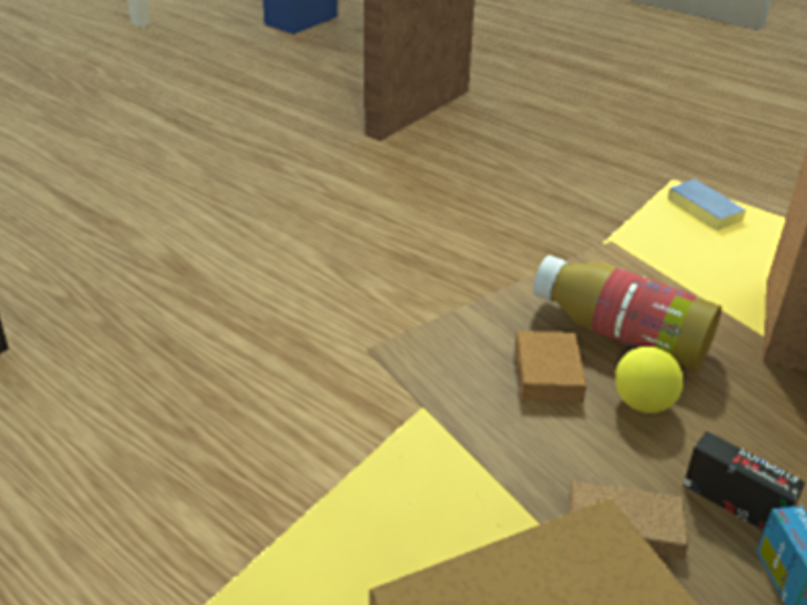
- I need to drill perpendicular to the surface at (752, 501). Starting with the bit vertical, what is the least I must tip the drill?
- 90 degrees
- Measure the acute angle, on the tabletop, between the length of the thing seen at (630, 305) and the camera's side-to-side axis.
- 34 degrees
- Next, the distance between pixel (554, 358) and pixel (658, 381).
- 6.9 centimetres
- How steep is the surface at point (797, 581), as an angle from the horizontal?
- 90 degrees
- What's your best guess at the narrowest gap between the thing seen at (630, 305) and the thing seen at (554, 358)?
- 1.3 centimetres
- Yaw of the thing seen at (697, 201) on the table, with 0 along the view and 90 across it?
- 31 degrees
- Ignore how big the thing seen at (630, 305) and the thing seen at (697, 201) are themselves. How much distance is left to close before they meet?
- 14.6 centimetres
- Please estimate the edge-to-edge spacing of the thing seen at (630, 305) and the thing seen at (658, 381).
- 1.3 centimetres
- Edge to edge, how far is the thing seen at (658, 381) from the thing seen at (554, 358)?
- 1.8 centimetres
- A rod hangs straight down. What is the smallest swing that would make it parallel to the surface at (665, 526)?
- 90 degrees
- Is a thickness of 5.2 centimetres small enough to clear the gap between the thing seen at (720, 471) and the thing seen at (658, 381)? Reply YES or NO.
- NO
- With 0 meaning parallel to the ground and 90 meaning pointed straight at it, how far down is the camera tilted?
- 38 degrees
